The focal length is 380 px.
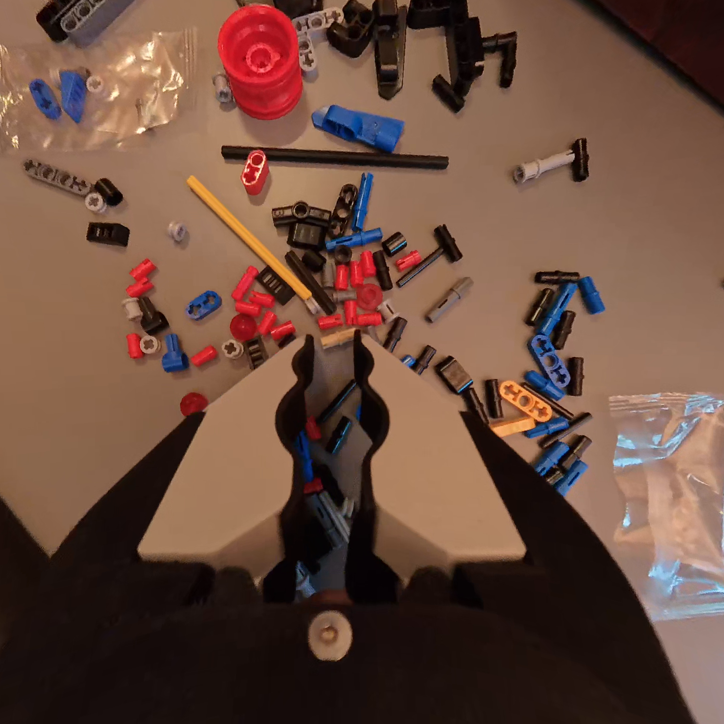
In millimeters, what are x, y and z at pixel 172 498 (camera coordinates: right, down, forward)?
(-36, 26, 68)

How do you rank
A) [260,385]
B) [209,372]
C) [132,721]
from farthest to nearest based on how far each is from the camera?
[209,372] > [260,385] > [132,721]

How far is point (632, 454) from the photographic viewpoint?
16.2cm

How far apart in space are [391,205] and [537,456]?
0.122 metres

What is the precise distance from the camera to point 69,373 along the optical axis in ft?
0.498

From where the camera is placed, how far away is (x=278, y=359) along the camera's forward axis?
0.112 meters

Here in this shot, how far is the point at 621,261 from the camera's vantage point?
170 mm

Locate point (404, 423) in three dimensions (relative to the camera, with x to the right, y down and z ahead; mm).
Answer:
(10, 15, 91)

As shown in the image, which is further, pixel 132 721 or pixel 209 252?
pixel 209 252

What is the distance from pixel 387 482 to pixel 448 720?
3.7 cm

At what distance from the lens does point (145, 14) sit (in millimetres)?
164

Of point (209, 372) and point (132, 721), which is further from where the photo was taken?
point (209, 372)

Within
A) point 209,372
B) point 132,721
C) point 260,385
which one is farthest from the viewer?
point 209,372

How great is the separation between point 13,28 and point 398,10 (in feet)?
0.550

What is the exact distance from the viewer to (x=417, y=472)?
78mm

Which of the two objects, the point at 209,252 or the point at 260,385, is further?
the point at 209,252

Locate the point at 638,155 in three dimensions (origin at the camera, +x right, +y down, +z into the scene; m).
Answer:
(0.116, -0.087, 0.173)

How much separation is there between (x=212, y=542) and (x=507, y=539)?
5.1 centimetres

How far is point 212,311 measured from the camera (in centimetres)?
15.6

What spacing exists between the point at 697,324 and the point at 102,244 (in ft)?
0.834

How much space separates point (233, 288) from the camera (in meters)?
0.159

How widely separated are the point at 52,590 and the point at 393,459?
0.062 m

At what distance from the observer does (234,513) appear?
2.63 inches
